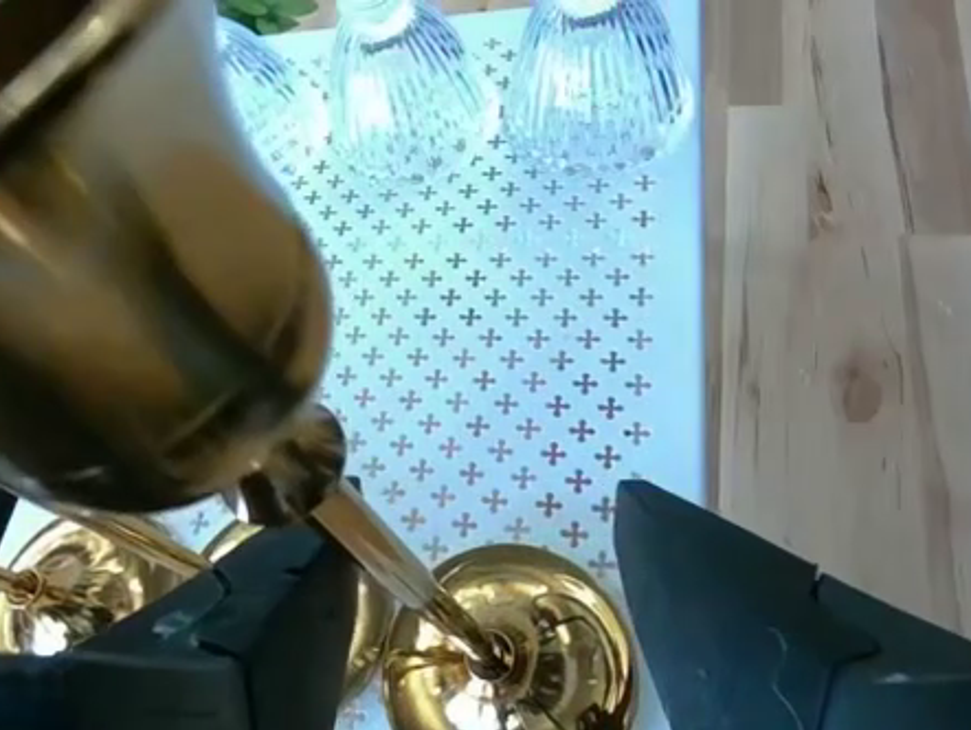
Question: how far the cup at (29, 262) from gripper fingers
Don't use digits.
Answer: three inches

